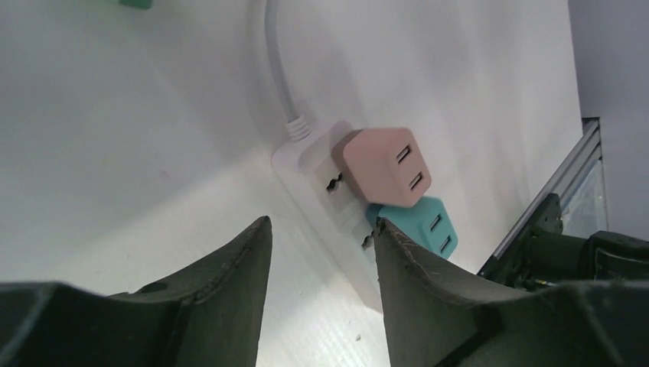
To get to the white power strip in this view, which way must the teal adapter at (422, 221) slide, left or right?
Left
The spot occupied by the teal adapter at (422, 221) is where the pink adapter at (377, 157) needs to end up; what move in the camera's left/right, up/down and forward/back directions gets it there? In cm, please.
2.9 centimetres right, then 3.5 centimetres down, then 1.9 centimetres forward
Will the fingertips go beyond the white power strip if the gripper is pushed forward 7 centimetres? Reply YES or NO.
YES
